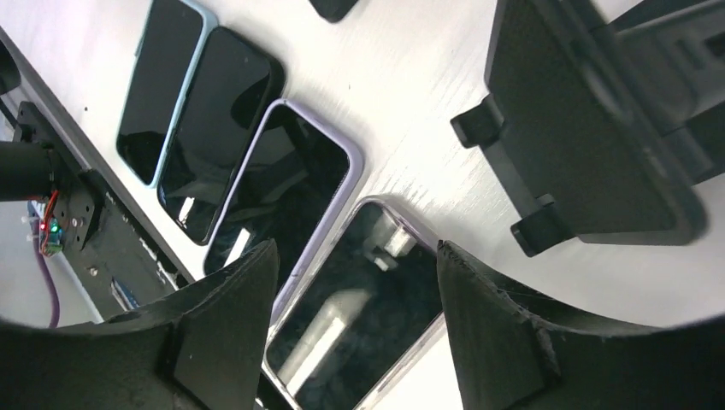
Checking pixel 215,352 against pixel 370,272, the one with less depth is pixel 215,352.
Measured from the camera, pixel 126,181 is 34.4cm away.
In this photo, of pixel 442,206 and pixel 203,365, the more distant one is pixel 442,206.
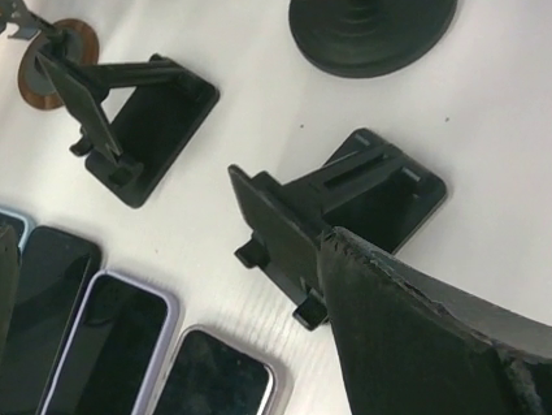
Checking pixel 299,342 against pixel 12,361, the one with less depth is pixel 299,342.
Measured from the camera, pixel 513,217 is 34.1cm away.
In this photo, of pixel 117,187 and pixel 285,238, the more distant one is pixel 117,187.
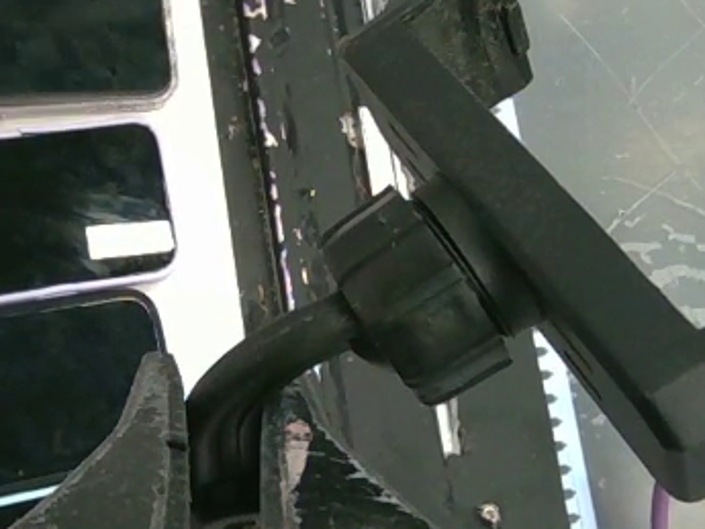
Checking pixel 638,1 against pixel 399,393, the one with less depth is pixel 399,393.
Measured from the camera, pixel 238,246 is 40.3cm away.
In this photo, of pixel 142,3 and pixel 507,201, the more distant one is pixel 142,3.
